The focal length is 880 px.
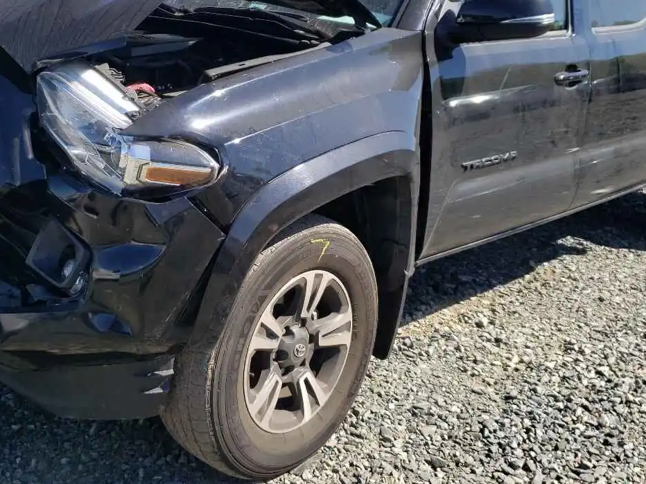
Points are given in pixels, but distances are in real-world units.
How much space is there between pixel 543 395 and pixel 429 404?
517mm

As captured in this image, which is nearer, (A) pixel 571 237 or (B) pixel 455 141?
(B) pixel 455 141

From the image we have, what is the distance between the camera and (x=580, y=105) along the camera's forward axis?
4.10 meters

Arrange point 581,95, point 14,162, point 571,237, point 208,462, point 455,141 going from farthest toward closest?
point 571,237 → point 581,95 → point 455,141 → point 208,462 → point 14,162

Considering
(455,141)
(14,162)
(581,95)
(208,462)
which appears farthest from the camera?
(581,95)

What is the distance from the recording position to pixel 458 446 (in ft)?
10.9

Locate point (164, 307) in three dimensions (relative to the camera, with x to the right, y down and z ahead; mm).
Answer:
(-439, 180, 2433)

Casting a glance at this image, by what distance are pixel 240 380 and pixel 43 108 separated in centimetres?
102

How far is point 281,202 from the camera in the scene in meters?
2.59

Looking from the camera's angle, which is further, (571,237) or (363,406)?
(571,237)

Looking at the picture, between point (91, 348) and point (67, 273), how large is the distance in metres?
0.22

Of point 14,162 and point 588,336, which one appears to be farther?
point 588,336

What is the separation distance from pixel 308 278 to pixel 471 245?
3.86ft

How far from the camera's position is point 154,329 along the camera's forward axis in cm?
245

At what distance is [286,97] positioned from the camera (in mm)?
2697

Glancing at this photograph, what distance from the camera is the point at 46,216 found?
2.45 metres

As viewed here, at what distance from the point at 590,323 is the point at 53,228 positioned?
304 centimetres

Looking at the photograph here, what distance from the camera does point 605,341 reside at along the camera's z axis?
439 cm

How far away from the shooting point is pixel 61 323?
239 centimetres

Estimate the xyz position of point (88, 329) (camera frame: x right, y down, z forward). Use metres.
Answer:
(-0.64, 0.24, 2.40)

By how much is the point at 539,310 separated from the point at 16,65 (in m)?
3.12

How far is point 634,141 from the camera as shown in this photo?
4667 mm

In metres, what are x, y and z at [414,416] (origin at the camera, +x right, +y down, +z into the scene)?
(0.35, 0.68, 3.51)
